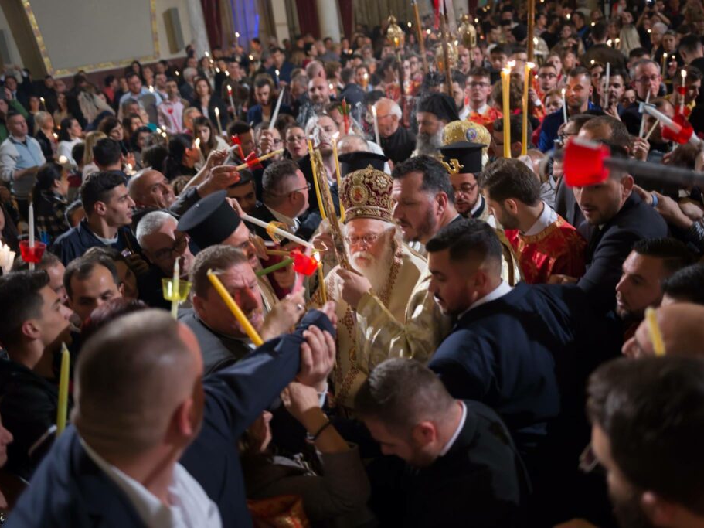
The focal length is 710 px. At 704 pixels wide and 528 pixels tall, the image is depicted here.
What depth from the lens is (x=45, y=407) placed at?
2.56m

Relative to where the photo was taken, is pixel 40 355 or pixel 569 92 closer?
pixel 40 355

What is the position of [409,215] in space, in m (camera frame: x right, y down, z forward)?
(0.28, -0.24, 3.47)

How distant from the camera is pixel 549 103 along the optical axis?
275 inches

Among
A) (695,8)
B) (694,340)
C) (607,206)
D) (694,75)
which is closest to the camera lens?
(694,340)

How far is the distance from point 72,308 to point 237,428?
6.28 feet

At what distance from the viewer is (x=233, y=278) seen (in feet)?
8.51

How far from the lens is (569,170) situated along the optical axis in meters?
1.30

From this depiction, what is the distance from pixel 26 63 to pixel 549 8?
11850mm

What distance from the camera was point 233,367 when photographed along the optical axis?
2138 mm

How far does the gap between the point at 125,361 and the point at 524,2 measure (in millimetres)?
15949

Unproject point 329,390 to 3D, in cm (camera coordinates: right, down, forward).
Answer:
(-10, 59, 333)

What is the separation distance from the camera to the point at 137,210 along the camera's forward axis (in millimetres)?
4953

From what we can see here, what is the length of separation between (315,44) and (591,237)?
12321 mm

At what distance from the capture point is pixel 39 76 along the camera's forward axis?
16871mm

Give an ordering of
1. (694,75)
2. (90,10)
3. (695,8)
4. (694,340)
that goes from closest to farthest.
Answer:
(694,340) < (694,75) < (695,8) < (90,10)

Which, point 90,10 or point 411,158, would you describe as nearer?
point 411,158

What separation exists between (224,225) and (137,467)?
202 cm

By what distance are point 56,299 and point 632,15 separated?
12.2 metres

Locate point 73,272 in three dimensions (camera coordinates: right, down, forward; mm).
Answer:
(-1297, 40, 3337)

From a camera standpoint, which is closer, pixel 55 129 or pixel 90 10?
pixel 55 129

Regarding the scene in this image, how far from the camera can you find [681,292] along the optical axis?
92.7 inches

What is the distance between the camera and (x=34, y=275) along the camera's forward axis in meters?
2.98
